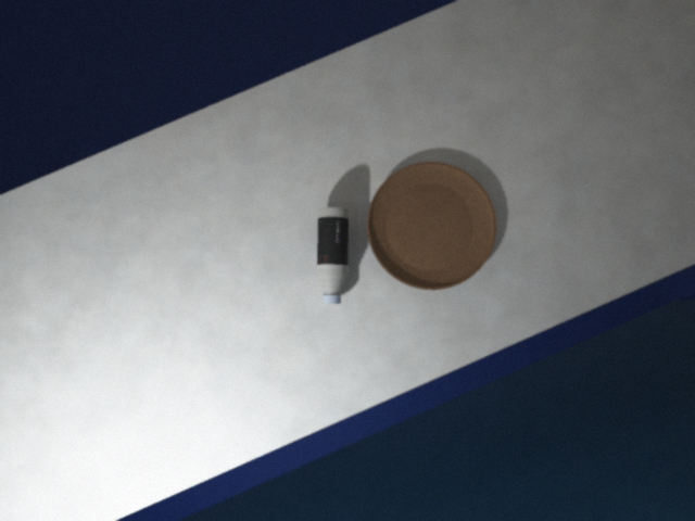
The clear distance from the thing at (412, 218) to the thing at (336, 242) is 0.030 meters.
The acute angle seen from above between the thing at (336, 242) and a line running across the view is 89 deg.
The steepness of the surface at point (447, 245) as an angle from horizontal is 0 deg.
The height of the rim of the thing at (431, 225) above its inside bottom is 0.013 meters.
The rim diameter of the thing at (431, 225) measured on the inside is 0.206 meters.
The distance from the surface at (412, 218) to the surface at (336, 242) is 0.142 meters.
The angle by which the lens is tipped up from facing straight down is 4 deg.
